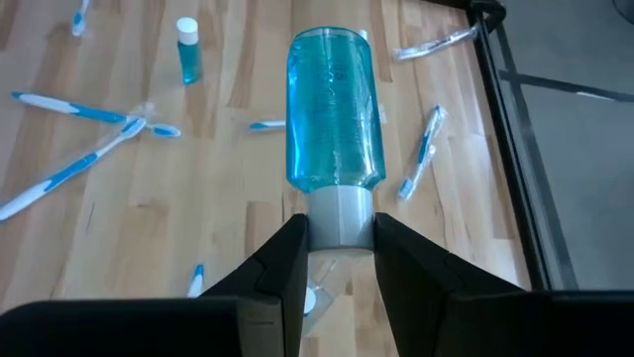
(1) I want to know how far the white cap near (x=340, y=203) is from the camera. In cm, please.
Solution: I'd say 10.2 cm.
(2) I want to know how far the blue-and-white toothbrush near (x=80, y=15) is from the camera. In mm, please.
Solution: About 416 mm from the camera.
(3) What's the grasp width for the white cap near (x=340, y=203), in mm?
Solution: Around 21 mm, I'd say.
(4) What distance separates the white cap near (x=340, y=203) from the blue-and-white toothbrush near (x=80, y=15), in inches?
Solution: About 19.4 in apart.
